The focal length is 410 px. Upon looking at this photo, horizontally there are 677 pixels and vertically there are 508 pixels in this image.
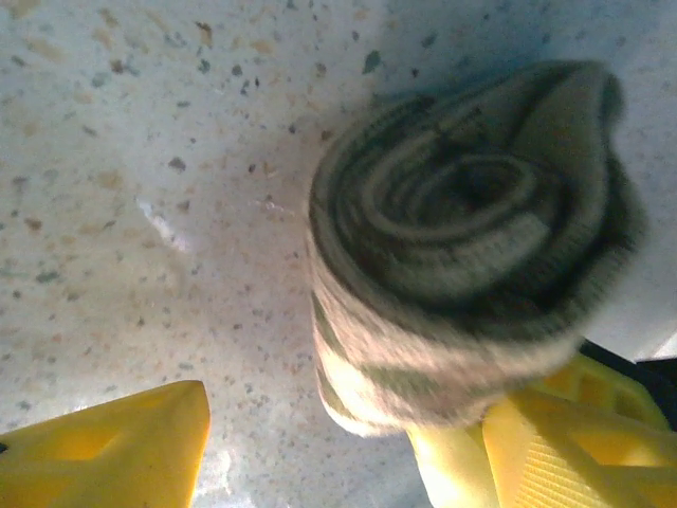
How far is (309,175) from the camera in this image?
0.087 m

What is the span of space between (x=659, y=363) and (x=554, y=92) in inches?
4.54

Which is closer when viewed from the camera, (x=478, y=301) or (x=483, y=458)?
(x=478, y=301)

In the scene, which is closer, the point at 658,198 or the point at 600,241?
the point at 600,241

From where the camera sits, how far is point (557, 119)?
78mm

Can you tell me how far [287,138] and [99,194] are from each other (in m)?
0.035

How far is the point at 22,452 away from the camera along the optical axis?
2.42 inches

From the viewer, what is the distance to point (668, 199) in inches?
6.36

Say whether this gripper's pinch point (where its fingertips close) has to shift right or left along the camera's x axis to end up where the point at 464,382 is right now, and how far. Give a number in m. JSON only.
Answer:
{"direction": "right", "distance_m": 0.021}

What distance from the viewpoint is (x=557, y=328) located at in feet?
0.205

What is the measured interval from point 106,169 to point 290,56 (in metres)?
0.037

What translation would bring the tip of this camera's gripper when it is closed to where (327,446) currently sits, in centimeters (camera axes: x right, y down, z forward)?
(-0.7, 6.2, 11.2)

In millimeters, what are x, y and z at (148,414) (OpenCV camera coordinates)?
(-34, 29, 73)

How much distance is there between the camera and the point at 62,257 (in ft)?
0.256

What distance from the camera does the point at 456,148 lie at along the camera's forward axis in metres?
0.081

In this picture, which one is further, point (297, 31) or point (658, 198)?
point (658, 198)

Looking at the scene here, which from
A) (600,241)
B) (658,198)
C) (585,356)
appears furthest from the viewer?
(658,198)

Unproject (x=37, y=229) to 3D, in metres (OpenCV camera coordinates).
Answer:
(-0.053, -0.004, 0.072)

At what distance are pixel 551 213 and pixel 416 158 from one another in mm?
26

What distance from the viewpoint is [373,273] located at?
6.9 centimetres

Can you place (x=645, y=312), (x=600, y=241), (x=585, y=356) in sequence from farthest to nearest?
(x=645, y=312) → (x=585, y=356) → (x=600, y=241)

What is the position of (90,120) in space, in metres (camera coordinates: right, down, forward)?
(-0.039, -0.021, 0.064)

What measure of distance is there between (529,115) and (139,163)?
7.5cm

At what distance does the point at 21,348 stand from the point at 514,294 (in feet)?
0.332

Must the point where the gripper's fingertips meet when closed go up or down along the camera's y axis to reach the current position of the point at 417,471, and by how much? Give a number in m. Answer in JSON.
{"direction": "down", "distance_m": 0.138}

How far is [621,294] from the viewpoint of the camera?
0.221 metres

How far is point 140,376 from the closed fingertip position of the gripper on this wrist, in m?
0.058
